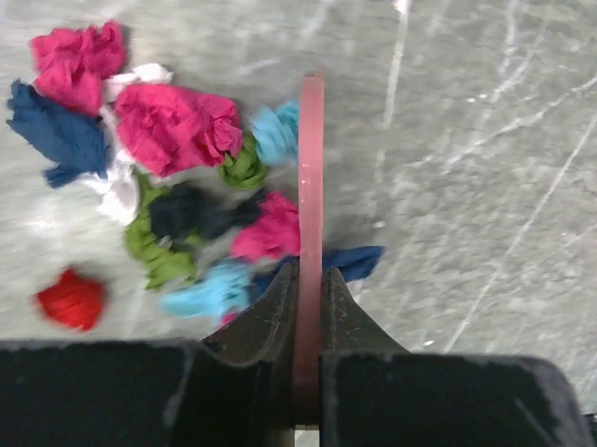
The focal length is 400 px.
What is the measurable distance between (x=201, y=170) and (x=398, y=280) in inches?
7.44

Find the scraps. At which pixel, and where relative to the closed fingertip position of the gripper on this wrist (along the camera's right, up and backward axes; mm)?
(175, 125), offset (-79, 77, -97)

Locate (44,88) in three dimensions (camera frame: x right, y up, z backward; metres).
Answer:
(-0.136, 0.073, -0.228)

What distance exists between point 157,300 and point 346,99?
0.202 m

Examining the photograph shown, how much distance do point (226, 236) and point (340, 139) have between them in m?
0.110

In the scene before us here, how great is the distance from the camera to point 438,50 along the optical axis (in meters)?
0.286

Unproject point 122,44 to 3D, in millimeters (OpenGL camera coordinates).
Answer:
(-102, 105, -244)

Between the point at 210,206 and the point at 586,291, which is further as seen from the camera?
the point at 586,291

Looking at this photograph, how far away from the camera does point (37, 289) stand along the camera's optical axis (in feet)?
0.935

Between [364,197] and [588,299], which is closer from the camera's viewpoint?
[364,197]

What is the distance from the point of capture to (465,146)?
31.8cm

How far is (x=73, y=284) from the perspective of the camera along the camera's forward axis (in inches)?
10.63

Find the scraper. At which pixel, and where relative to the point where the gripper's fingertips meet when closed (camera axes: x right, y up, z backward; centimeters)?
[312,168], offset (-0.2, 3.4, 3.3)

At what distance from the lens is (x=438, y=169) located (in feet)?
1.048

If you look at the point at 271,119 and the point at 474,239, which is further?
the point at 474,239

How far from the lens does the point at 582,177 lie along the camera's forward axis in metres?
0.355

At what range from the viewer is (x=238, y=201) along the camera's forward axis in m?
0.292

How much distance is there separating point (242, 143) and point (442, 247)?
19.7 cm

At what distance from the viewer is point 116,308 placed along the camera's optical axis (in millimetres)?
302
